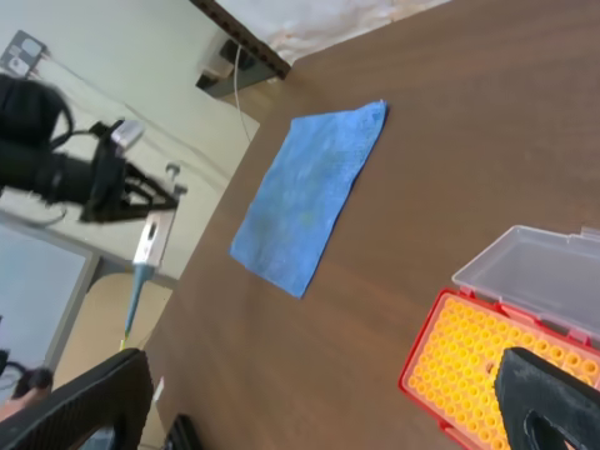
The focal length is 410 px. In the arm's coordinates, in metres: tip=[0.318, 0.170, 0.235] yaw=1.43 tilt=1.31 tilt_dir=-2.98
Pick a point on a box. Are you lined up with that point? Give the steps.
Box: at (463, 351)
Spot straight below the gripper: right of the picture
Gap right in the picture ~ -0.064 m
Gap up in the picture ~ 0.073 m
Picture right, in the arm's axes = (cos(yaw), sin(yaw)) = (cos(1.43), sin(1.43)) = (0.140, 0.990)
Picture up, in the arm's axes = (-sin(yaw), cos(yaw)) = (-0.990, 0.140)
Move = gap right * picture right + gap up * picture up = -0.064 * (0.140, 0.990) + 0.073 * (-0.990, 0.140) = (-0.081, -0.053) m
Goal = tip + move = (0.318, 0.170) + (-0.081, -0.053) = (0.237, 0.117) m
Length of the move = sqrt((-0.081)**2 + (-0.053)**2) = 0.097 m
Lined up (within 0.02 m)? 0.097 >= 0.02, so no
